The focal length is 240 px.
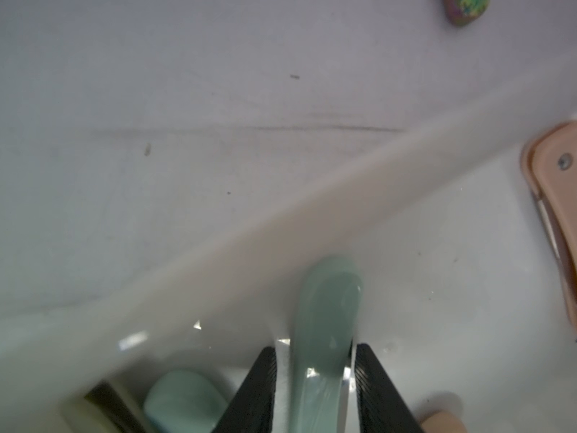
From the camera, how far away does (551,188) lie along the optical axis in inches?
3.34

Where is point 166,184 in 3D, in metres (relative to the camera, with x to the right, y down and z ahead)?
(-0.038, -0.009, 0.078)

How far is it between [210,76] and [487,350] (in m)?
0.151

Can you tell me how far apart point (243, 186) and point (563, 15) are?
0.124m

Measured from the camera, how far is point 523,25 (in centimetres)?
7.8

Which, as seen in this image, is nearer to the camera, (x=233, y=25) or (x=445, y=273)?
(x=233, y=25)

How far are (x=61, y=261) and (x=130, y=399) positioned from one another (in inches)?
1.96

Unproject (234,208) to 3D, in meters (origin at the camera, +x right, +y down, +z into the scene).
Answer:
(-0.017, -0.003, 0.080)

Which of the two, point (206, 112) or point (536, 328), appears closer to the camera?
point (206, 112)

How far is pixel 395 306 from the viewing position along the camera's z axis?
0.094 m

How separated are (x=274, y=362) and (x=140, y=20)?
108mm

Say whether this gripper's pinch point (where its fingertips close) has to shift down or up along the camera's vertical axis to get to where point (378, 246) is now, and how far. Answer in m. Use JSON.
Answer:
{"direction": "up", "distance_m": 0.040}

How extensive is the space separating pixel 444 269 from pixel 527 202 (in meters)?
0.042

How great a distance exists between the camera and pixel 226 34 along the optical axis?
7.2 centimetres

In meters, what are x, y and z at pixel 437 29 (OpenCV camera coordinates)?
(0.049, -0.057, 0.076)

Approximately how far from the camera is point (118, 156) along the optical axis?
0.248 feet

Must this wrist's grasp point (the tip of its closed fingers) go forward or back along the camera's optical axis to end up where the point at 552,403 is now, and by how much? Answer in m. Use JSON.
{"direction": "forward", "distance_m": 0.021}

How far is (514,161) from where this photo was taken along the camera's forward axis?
8.7 cm

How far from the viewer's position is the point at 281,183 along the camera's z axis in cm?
8.0

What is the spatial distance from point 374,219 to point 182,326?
0.249 feet

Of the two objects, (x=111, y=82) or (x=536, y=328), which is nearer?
(x=111, y=82)

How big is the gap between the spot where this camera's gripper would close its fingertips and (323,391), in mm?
16

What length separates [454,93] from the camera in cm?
7.9

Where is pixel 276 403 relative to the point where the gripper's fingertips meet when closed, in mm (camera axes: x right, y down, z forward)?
(-11, 19, 2)

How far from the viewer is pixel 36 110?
0.235 feet
